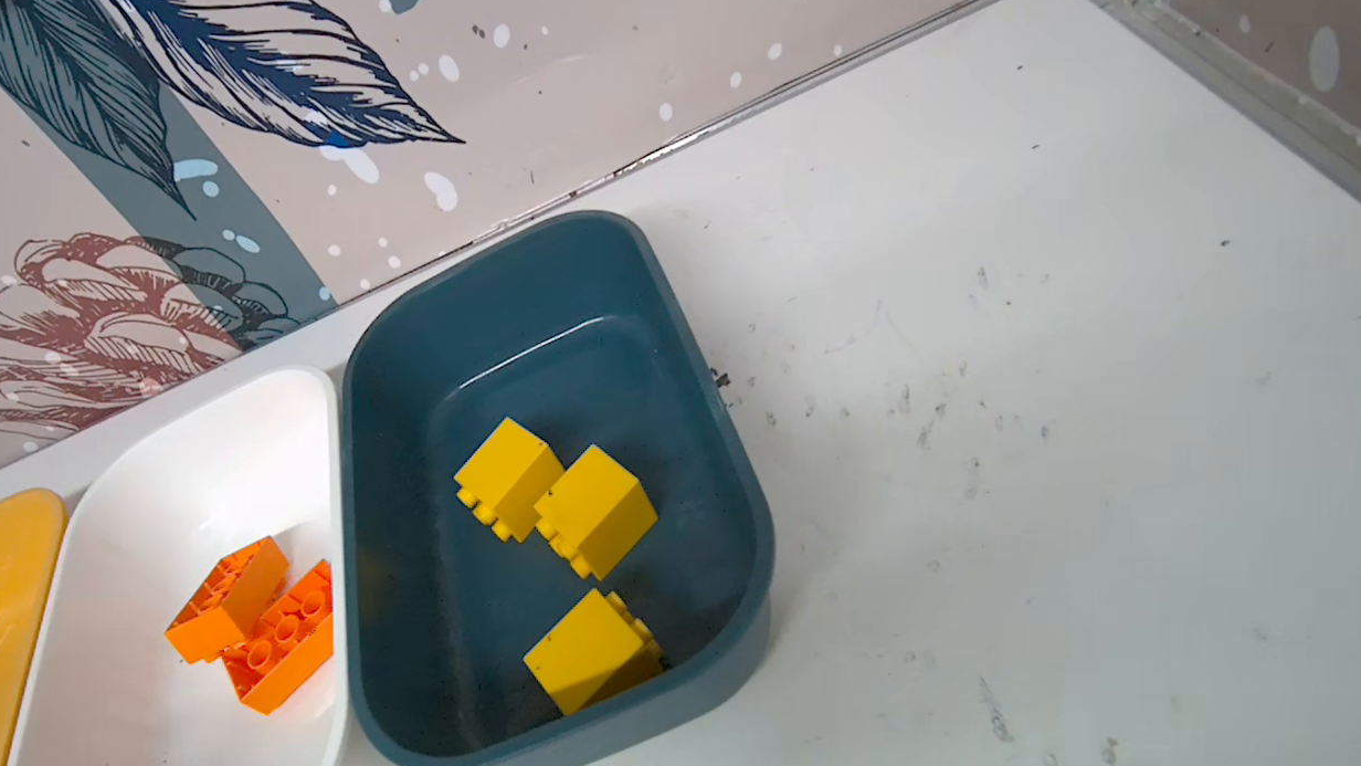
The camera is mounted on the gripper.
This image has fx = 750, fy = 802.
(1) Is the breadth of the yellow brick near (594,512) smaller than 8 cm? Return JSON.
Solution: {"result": true}
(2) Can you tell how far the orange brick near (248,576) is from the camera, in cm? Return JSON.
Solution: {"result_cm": 36.4}
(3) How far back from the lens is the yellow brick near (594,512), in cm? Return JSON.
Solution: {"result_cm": 31.6}
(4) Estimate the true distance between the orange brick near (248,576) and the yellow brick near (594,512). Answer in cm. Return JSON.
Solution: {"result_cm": 17.9}
